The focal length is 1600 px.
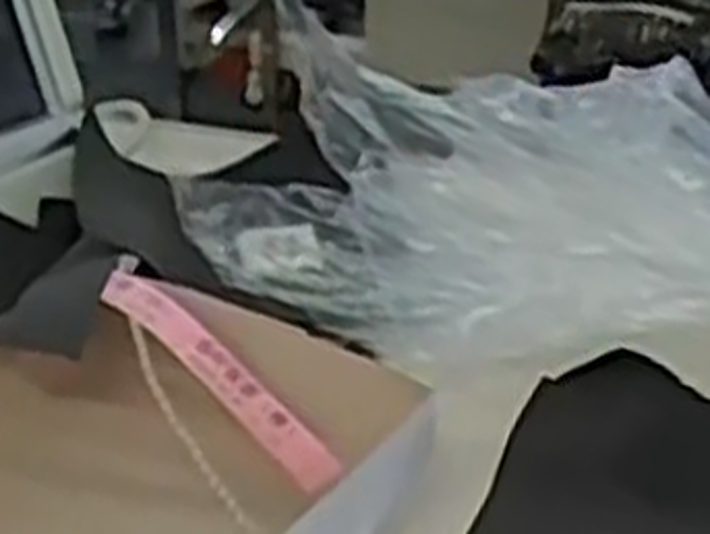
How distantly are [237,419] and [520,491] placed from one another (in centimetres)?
10.2

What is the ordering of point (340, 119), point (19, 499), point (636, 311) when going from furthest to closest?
point (340, 119)
point (636, 311)
point (19, 499)

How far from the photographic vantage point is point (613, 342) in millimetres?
598

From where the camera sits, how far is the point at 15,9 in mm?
706

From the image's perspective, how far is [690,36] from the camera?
2.344m

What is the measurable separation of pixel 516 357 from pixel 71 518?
17.0 cm

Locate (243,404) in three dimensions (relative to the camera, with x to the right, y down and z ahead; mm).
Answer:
(-40, 48, 571)

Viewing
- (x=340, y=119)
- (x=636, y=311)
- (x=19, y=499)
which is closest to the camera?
(x=19, y=499)

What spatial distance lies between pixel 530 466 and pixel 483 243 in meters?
0.088

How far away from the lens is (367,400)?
562 millimetres

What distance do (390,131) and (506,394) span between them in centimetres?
15.0

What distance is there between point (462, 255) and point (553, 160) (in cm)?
6.5

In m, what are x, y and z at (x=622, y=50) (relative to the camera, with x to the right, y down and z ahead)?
(0.391, -0.317, 2.330)

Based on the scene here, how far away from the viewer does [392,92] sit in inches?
26.65

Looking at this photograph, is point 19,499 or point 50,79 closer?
point 19,499

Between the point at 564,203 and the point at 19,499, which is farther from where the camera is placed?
the point at 564,203

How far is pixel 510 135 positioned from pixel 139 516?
21.1 centimetres

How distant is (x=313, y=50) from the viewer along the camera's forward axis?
70.7 cm

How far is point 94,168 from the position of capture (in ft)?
2.369

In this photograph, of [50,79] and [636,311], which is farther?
[50,79]

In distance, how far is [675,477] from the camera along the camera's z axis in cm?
58.7

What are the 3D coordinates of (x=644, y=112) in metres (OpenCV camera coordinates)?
(0.114, -0.061, 0.631)

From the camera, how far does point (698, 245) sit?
62.9 centimetres
